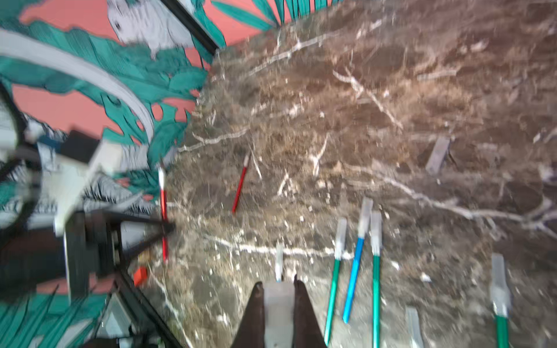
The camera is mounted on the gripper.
- nearer to lens (the spot at <108, 106> / the spot at <295, 253>): the spot at <295, 253>
- translucent protective cap (x, y): <278, 304>
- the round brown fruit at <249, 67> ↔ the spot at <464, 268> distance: can't see any round brown fruit
- viewer distance to the spot at <341, 22>: 394 millimeters
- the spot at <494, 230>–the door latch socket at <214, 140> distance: no door latch socket visible
